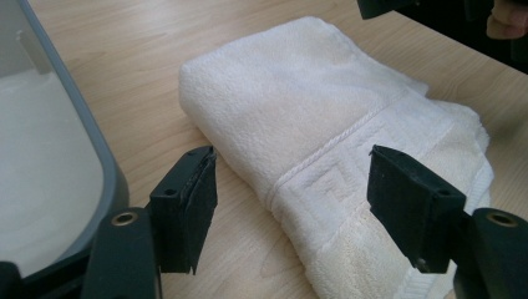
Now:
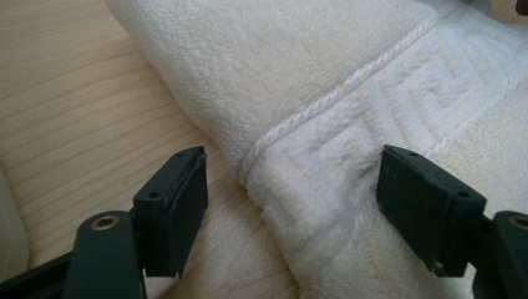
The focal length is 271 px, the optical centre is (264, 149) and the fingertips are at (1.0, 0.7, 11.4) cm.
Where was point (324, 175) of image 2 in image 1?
[314, 201]
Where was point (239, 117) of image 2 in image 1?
[264, 171]
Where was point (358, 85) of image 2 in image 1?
[331, 148]
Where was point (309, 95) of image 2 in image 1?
[302, 155]
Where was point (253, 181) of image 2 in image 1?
[274, 206]
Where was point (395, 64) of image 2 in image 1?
[355, 135]
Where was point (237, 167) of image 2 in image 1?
[265, 199]
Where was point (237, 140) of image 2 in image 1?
[263, 183]
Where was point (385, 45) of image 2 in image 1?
[346, 125]
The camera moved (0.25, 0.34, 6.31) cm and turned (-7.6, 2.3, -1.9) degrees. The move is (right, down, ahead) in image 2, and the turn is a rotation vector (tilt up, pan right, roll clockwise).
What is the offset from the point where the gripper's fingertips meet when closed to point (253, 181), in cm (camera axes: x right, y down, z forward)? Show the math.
Same point in image 1: (274, 206)
Lens distortion: small, but the parallax is too slight for a reliable depth
Depth ≈ 8.3 cm
Right of the camera = (x - centre x) * depth / focal length = (253 - 264) * 8.3 / 271 = -0.3 cm
Down from the camera = (y - centre y) * depth / focal length = (181 - 149) * 8.3 / 271 = 1.0 cm
Offset = (right, down, depth) - fingertips = (-0.3, 1.0, 8.3) - (1.0, 0.7, 11.4) = (-1.3, 0.3, -3.1) cm
Between the fingers? maybe
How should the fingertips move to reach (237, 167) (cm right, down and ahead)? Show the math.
Same point in image 1: (265, 199)
Lens distortion: small
With the camera's turn undone = (265, 199) rotated by (7.6, -2.3, 1.9) degrees = (253, 162)
Disparity in x = 253 - 237 = 16 px
Pixels from centre = 253 - 264 = -11 px
Depth = (focal length * move right - pixels from centre * move ahead) / disparity = (271 * 0.25 - (-11) * 6.31) / 16 = (67.75 - (-69.41)) / 16 = 137.16 / 16 = 8.6 cm
Right of the camera = (x - centre x) * depth / focal length = (237 - 264) * 8.6 / 271 = -0.9 cm
Down from the camera = (y - centre y) * depth / focal length = (167 - 149) * 8.6 / 271 = 0.6 cm
Offset = (right, down, depth) - fingertips = (-0.9, 0.6, 8.6) - (1.0, 0.7, 11.4) = (-1.9, -0.1, -2.8) cm
Between the fingers? maybe
